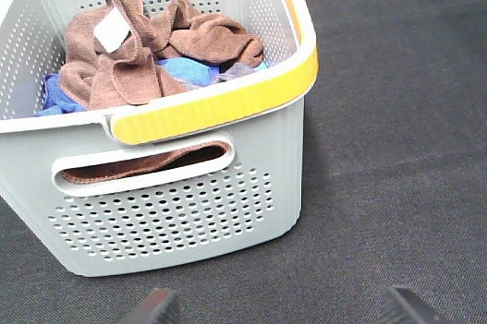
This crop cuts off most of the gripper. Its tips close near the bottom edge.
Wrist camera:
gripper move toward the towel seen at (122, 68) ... left: 13.9 cm, then up: 3.6 cm, then forward: 34.5 cm
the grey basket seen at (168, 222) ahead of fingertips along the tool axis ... 23.4 cm
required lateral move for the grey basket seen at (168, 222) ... left
